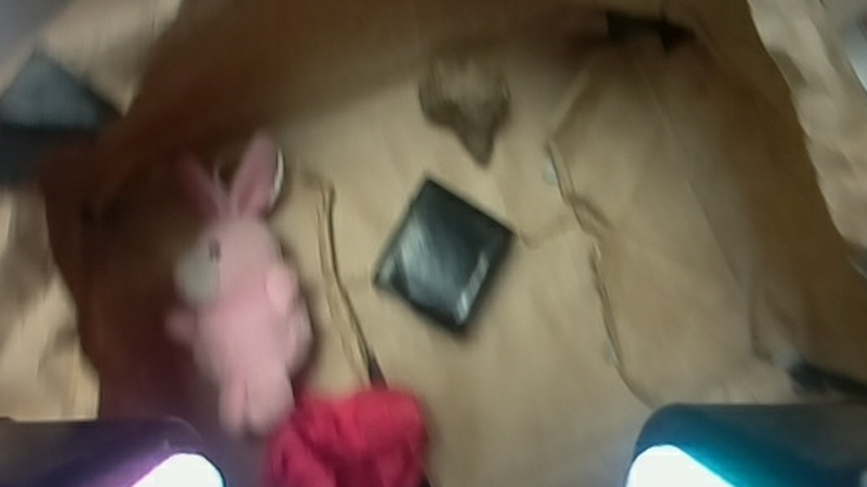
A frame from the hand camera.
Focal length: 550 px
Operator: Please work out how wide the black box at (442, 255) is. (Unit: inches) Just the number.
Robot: 1.6
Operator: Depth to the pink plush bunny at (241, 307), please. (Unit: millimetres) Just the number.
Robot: 194
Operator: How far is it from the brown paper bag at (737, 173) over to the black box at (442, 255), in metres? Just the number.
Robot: 0.128
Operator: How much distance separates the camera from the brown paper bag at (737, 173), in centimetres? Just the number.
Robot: 22.2
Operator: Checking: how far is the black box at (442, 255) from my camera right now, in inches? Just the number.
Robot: 8.3
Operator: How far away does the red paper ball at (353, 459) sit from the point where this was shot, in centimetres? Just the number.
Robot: 18.8
